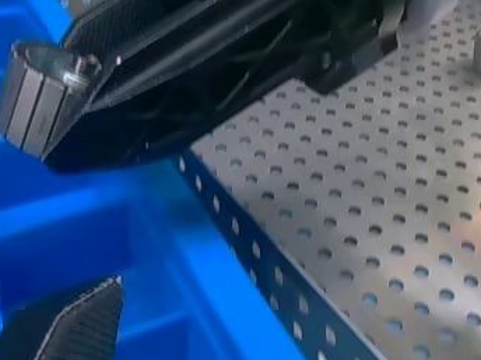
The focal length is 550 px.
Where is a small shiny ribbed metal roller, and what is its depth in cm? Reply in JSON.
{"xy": [48, 78], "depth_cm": 12.3}
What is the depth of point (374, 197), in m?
0.283
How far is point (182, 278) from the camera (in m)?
0.166
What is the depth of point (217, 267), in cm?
15.9
